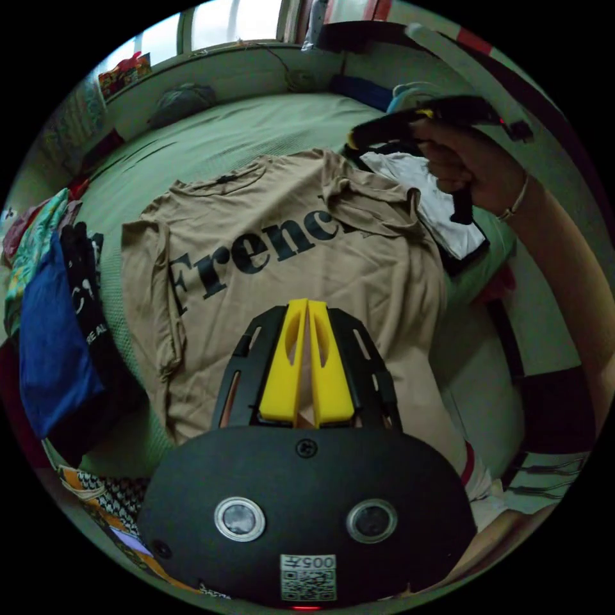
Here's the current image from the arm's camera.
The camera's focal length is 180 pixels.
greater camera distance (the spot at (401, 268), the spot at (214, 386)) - the spot at (401, 268)
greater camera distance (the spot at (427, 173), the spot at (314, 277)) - the spot at (427, 173)
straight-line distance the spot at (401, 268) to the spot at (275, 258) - 224 mm
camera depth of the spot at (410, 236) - 320 mm
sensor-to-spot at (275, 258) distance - 292 mm
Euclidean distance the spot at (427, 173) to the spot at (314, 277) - 519 mm
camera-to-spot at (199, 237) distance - 280 mm
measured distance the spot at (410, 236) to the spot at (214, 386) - 449 mm
